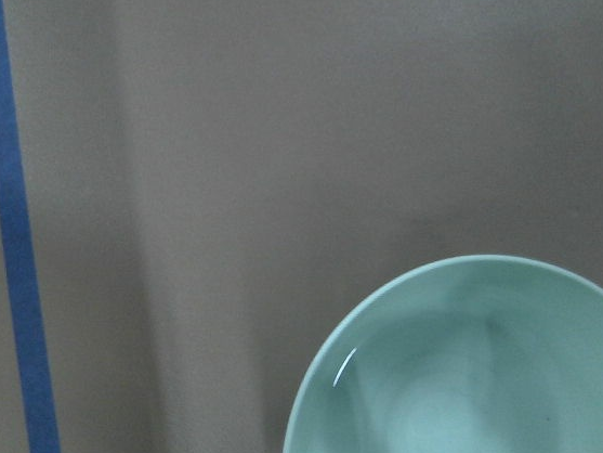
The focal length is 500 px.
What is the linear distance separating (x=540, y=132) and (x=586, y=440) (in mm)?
115

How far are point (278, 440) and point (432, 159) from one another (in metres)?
0.12

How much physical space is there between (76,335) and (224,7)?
0.440ft

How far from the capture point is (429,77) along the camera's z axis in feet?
0.65

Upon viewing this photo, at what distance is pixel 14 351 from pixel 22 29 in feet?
0.39

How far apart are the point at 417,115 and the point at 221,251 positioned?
3.62 inches

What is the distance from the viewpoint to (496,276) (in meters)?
0.17

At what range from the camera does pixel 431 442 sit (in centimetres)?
17.7

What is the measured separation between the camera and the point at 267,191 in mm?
188

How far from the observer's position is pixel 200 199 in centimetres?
18.6

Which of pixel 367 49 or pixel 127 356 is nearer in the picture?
pixel 127 356

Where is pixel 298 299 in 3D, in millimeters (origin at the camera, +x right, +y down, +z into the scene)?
(-1, 27, 183)

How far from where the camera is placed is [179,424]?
17.4 centimetres

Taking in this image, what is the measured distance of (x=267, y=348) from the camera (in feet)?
0.59

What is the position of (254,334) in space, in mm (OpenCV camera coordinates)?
(-17, 39, 180)

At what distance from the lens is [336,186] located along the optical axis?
0.624 ft

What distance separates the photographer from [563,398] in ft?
0.57

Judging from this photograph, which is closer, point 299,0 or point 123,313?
point 123,313

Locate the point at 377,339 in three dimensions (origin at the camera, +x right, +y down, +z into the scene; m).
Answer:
(0.027, 0.041, 0.180)

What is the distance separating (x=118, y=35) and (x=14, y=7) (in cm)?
4.0

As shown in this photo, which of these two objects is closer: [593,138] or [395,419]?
[395,419]
